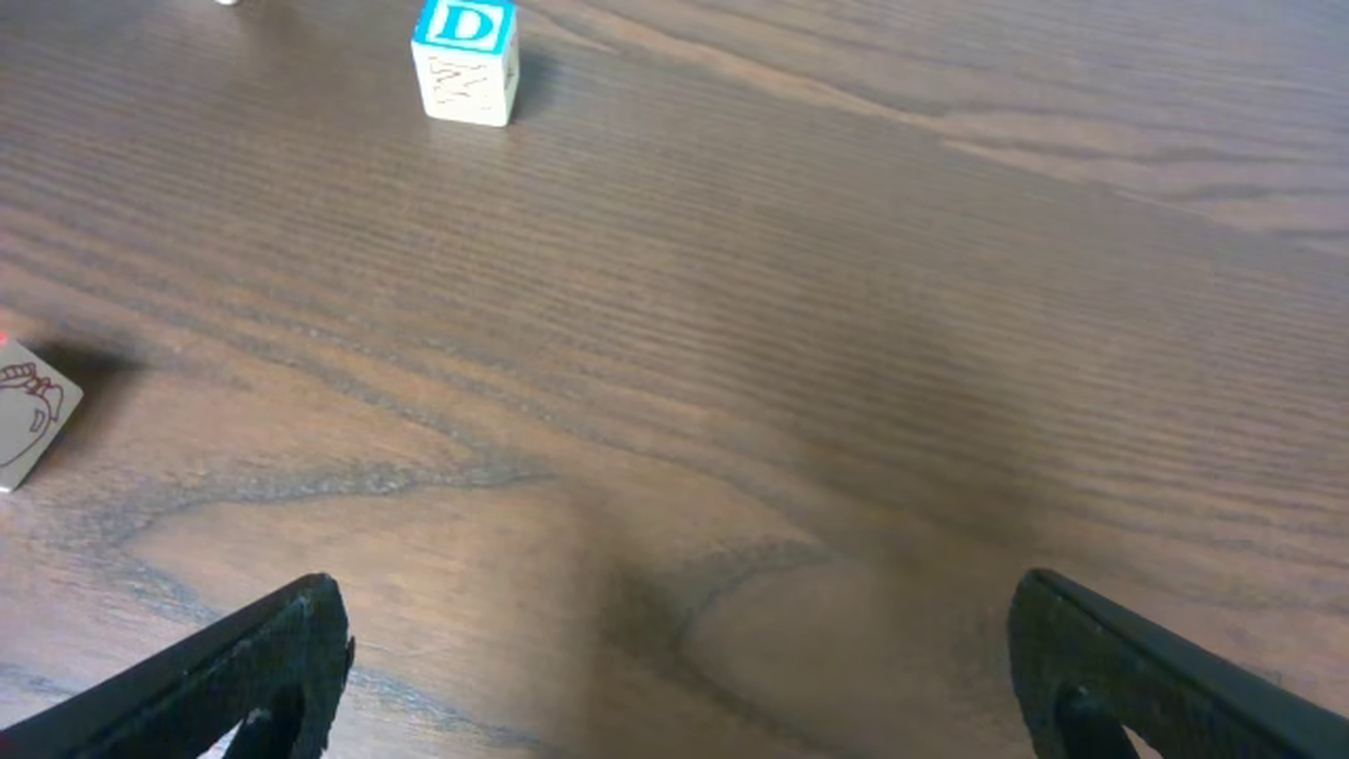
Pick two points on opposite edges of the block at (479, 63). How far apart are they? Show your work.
Actual span ≈ 3.3 cm
Edge pixels: (416, 63), (517, 63)
Apparent span = 517 − 416 = 101 px
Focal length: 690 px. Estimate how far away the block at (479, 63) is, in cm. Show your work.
Distance from the camera = focal length × actual span / apparent span = 690 × 3.3 / 101 = 22.5 cm
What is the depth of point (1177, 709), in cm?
6.3
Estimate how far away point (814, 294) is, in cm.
23.3
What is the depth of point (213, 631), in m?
0.08
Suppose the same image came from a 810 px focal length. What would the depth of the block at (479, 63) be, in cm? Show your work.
Distance from the camera = focal length × actual span / apparent span = 810 × 3.3 / 101 = 26.5 cm
